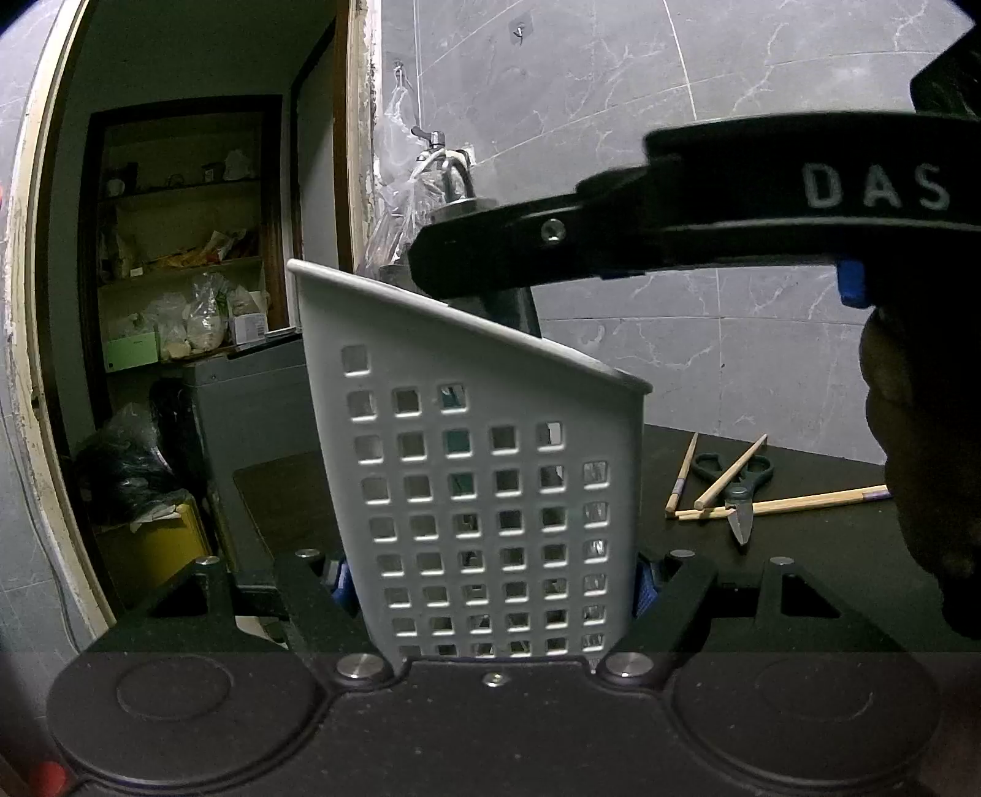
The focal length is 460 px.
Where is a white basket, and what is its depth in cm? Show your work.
Position in the image: (482, 449)
Endpoints: (324, 461), (639, 455)
Size in pixels = √((639 − 324)² + (461 − 455)²) = 315 px
Actual size ≈ 6.9 cm
Depth = focal length × actual size / size in pixels = 460 × 6.9 / 315 = 10.1 cm
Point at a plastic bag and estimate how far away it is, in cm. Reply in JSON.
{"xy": [127, 482], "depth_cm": 120.3}
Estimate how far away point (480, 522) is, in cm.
9.9
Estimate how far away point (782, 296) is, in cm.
41.3
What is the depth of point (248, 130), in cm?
158.3
